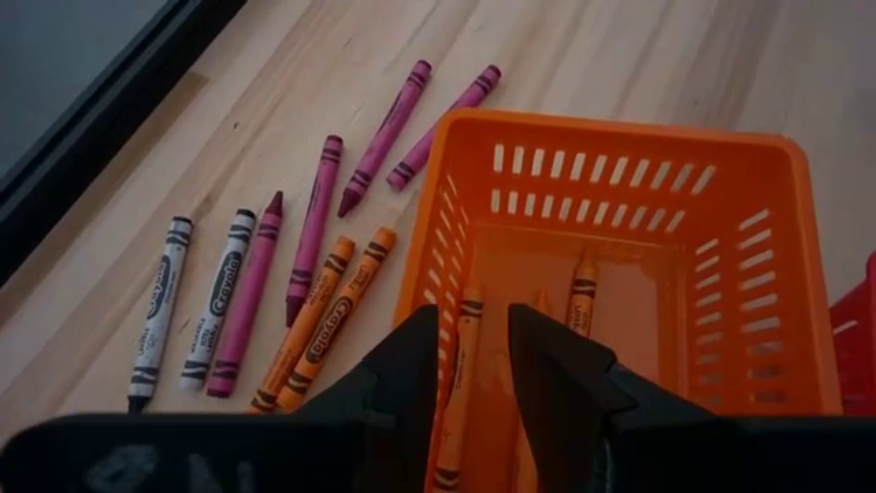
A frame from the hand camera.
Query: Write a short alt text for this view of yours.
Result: A robot gripper over an orange basket of crayons, with more crayons scattered on a wooden table.
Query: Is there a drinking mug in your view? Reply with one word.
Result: No
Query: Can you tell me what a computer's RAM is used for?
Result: Temporarily holding data in active use
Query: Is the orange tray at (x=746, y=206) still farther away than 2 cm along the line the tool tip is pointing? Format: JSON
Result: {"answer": true}
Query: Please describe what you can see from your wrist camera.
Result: An orange plastic basket with slotted sides sits on a pale wooden surface, with orange crayons inside it. More crayons lie on the wood to its left, including pinkish-purple, orange and white-wrapped ones. Dark gripper fingers reach in from the bottom, and part of a red container shows at the right edge.
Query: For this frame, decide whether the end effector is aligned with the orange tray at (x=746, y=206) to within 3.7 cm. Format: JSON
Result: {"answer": false}
